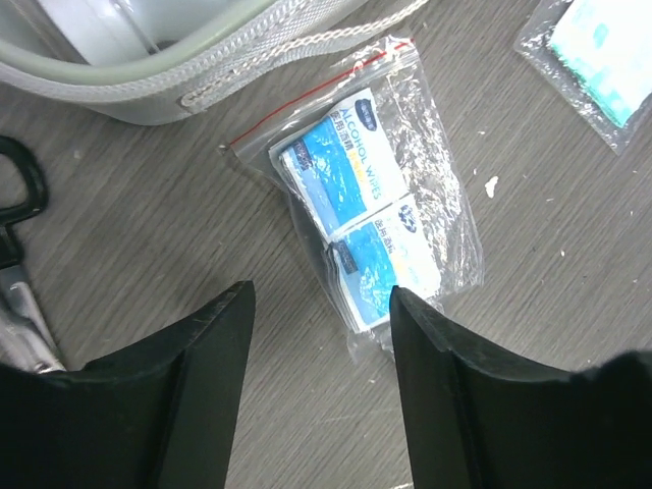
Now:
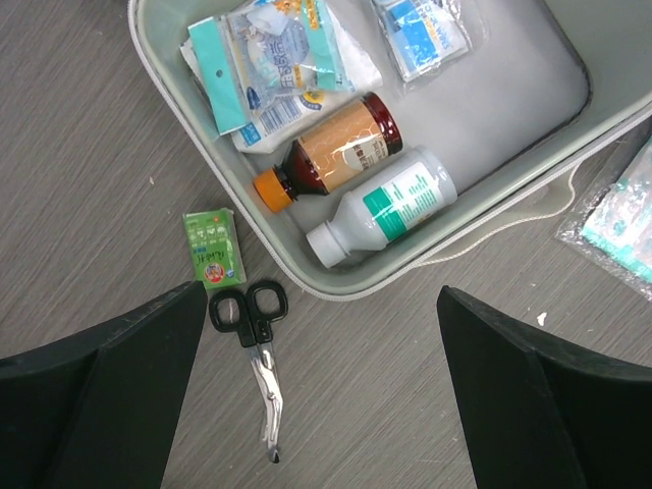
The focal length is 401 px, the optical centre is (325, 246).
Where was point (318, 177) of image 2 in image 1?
out of view
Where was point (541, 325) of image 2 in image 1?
[490, 197]
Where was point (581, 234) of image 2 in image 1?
[549, 45]
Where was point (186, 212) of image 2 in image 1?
out of view
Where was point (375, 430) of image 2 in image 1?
[249, 391]
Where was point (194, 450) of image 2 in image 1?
out of view
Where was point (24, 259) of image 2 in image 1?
out of view
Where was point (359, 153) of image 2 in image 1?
out of view
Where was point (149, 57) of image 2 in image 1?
out of view
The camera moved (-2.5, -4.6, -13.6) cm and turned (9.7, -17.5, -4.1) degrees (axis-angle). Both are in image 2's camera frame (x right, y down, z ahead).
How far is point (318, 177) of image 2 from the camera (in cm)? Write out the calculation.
In image 1: out of view, so can't triangulate
Depth ≈ 25.8 cm
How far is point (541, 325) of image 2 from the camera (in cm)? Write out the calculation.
In image 1: (490, 197)
Lens distortion: small
Without the rotation = (490, 197) rotated by (-9.7, 17.5, 4.1) degrees = (660, 282)
Disparity in x = 660 − 541 = 119 px
Pixels from centre = 660 − 325 = 335 px
Depth = (focal length × move right − pixels from centre × move ahead) / disparity = (401 × (-2.5) − 335 × (-13.6)) / 119 = (-1002.5 − (-4556)) / 119 = 3553.5 / 119 = 29.9 cm
